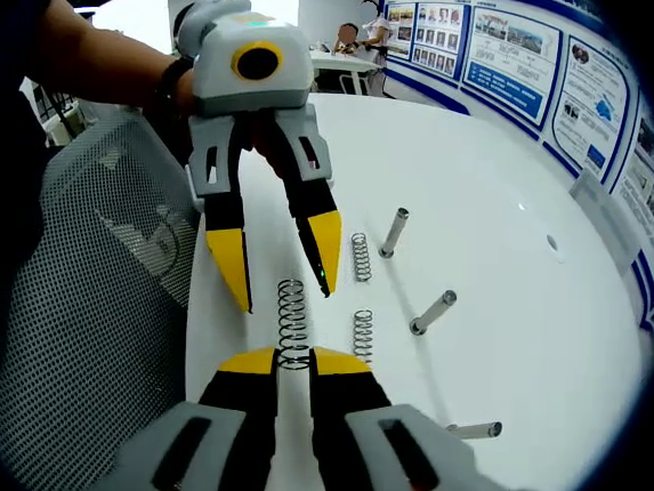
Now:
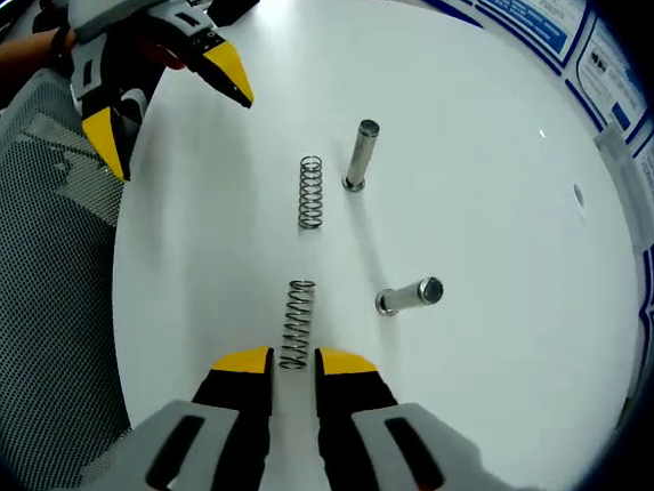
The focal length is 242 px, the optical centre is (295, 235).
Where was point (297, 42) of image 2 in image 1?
[330, 142]
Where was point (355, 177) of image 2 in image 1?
[389, 248]
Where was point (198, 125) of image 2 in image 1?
[264, 201]
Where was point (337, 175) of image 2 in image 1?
[374, 246]
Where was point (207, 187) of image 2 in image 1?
[281, 249]
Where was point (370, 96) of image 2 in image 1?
[390, 191]
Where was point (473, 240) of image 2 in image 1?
[468, 285]
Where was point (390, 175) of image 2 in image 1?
[409, 247]
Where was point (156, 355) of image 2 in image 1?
hidden
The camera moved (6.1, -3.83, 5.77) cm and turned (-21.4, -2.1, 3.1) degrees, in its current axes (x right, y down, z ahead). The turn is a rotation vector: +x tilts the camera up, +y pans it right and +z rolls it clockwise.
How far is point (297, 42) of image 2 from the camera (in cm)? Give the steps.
Match in image 1: (330, 142)
Lens distortion: too large to triangulate
Depth by eye ~ 25.8 cm
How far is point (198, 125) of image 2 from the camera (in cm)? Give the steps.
Match in image 1: (264, 201)
Lens distortion: too large to triangulate
Depth by eye ~ 20.1 cm
